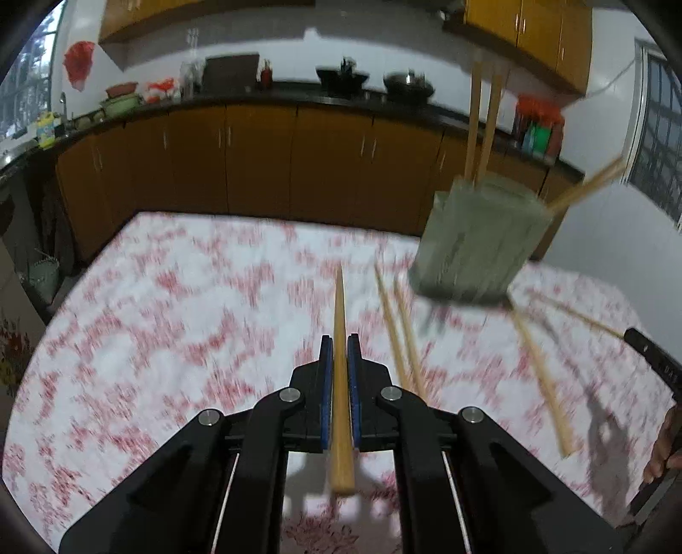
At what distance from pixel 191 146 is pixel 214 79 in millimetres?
652

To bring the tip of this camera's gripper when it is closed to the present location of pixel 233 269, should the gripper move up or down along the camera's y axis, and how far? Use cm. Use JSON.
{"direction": "up", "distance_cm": 4.4}

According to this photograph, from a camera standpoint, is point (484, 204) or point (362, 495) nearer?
point (362, 495)

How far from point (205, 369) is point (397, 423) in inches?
7.06

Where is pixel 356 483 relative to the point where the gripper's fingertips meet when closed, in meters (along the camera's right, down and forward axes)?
(0.011, 0.108, 0.010)

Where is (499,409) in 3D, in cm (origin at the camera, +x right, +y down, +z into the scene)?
(15.0, 12.5, 19.2)

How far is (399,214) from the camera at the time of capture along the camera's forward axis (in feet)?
4.817

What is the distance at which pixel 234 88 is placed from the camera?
1342 millimetres

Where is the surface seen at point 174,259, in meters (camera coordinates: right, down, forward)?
(-0.206, -0.022, 0.280)

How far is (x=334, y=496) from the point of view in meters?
0.132

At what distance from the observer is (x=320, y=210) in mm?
1458

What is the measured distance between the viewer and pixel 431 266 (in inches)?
10.48

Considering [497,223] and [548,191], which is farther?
[548,191]

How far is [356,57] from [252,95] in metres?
0.808

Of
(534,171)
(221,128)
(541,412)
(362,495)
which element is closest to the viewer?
(362,495)

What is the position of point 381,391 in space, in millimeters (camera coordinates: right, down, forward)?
(13, 36, 77)

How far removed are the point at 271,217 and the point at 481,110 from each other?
5.568 feet

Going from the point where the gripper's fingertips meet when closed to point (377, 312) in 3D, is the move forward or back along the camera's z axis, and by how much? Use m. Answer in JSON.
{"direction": "forward", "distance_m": 0.138}

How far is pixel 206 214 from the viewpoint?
1.455 meters

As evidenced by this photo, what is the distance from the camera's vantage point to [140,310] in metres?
0.214

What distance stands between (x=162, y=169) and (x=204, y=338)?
1566mm

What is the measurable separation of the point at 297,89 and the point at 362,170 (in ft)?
2.613

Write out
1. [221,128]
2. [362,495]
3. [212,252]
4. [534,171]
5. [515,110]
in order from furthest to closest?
[515,110] > [534,171] > [221,128] > [212,252] > [362,495]

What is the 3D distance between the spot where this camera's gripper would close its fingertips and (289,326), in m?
0.118

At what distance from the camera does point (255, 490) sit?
0.133 ft

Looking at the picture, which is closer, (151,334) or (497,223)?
(151,334)

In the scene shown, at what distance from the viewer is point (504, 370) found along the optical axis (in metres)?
0.228
